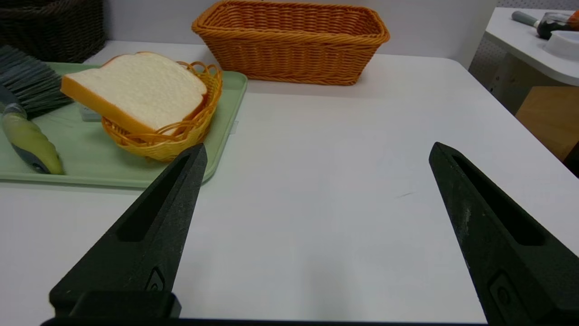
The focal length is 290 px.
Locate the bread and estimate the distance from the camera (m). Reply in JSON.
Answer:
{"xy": [137, 88], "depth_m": 0.301}

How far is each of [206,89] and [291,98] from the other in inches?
5.08

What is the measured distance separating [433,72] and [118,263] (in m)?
0.587

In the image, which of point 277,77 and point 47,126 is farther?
point 277,77

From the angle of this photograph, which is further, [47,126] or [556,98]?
[556,98]

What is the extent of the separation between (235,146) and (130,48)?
1.336ft

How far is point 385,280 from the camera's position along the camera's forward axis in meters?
0.221

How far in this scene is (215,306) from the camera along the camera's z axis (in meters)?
0.202

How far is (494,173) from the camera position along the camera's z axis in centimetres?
32.2

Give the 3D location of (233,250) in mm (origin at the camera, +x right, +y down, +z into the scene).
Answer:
(-47, 69, 237)

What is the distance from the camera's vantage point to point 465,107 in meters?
0.434

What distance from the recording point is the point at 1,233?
0.799 ft

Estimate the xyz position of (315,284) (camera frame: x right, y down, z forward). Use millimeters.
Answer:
(18, 88, 217)

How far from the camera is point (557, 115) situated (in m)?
1.564

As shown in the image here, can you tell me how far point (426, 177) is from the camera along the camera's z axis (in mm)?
311

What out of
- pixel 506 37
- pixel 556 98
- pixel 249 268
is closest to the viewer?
pixel 249 268

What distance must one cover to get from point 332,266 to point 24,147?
314 mm

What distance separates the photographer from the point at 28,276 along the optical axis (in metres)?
0.215
